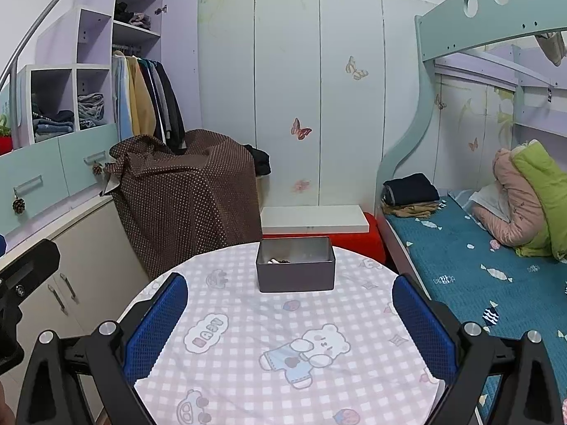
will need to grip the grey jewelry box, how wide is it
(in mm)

Approx. 141 mm

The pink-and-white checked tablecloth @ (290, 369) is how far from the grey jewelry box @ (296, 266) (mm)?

Approx. 186 mm

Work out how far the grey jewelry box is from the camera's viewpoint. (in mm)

Approx. 445 mm

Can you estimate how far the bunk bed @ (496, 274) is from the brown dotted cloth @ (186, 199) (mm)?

Approx. 1295 mm

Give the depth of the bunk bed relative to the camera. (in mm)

Approx. 790 mm

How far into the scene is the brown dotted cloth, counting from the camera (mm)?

Approx. 872 mm

